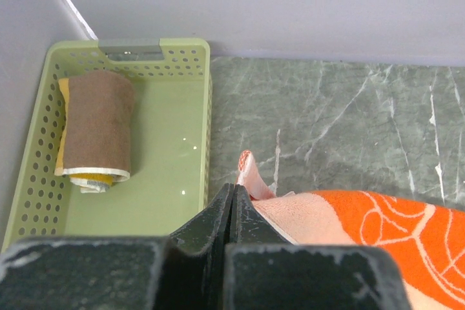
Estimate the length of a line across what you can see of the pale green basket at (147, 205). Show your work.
Physical size ~ 21.1 cm
Opposite edges: (26, 145), (209, 141)
Apparent size = sqrt((209 - 26)**2 + (145 - 141)**2) = 183 px
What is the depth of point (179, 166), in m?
0.39
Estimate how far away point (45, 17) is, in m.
0.34
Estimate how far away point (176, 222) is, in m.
0.37
